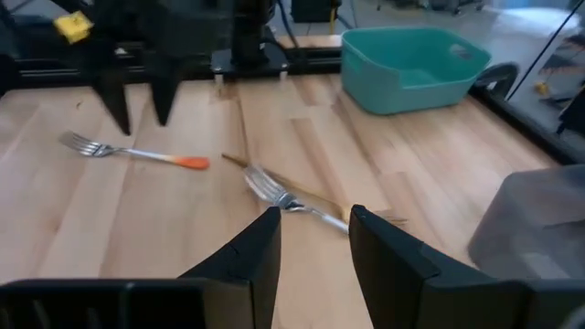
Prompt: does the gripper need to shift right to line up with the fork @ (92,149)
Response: No

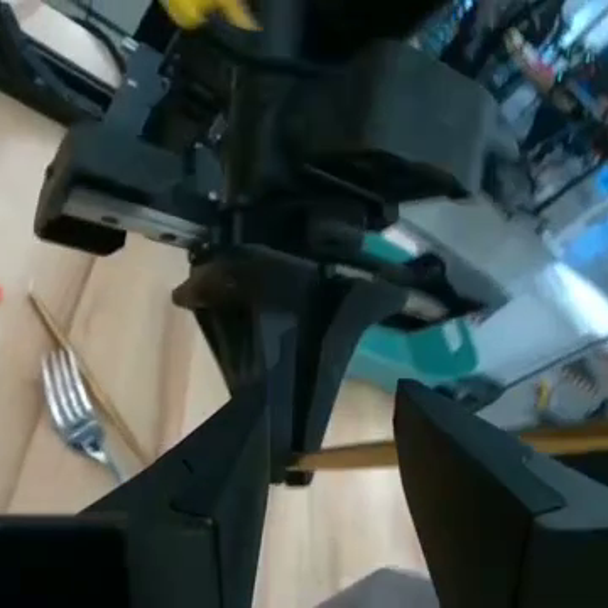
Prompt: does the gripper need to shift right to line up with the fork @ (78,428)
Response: No

